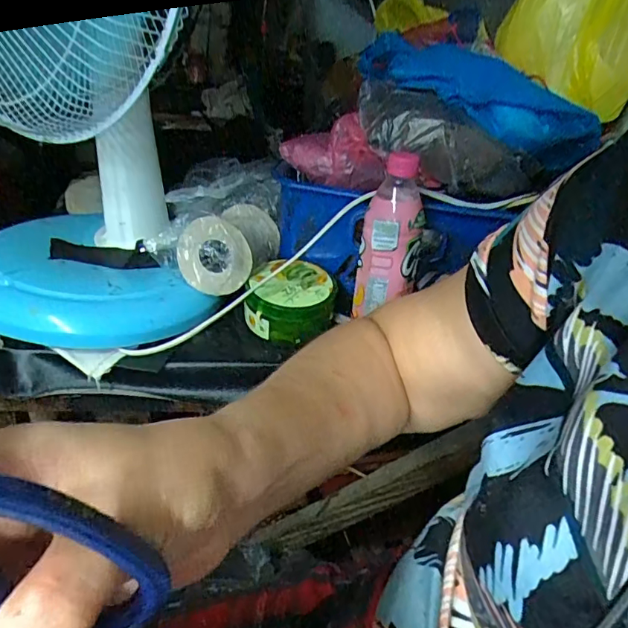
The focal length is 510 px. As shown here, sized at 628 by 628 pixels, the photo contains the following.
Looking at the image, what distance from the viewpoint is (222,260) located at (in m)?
0.552

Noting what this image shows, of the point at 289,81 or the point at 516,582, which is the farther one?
the point at 289,81

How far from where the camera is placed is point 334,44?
2130 millimetres

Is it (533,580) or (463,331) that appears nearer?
(533,580)

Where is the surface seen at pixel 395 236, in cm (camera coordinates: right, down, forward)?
(8.1, -7.8, 50.4)

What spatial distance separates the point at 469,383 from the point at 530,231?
95 millimetres

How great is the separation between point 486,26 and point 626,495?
2.127 ft

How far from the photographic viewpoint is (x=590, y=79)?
59.5cm

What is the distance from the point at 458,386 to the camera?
30.2cm

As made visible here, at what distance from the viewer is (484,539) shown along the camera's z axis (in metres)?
0.224

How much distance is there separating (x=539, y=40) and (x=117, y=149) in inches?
21.35

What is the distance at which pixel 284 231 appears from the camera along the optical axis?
61.1 cm

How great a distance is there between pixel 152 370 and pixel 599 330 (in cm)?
42.7

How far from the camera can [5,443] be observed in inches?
5.98

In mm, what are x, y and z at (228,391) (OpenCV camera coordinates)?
(-92, 82, 539)

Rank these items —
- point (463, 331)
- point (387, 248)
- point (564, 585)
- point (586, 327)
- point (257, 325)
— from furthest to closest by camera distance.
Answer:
point (257, 325), point (387, 248), point (463, 331), point (586, 327), point (564, 585)

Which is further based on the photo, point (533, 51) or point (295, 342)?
point (533, 51)

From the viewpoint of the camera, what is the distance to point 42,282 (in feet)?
1.723

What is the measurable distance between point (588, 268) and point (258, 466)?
0.160m

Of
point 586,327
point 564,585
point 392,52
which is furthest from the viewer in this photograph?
point 392,52

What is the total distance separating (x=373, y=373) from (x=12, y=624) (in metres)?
0.221

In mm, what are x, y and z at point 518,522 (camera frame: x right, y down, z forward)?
(86, 88, 212)

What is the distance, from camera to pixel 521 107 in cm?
53.7
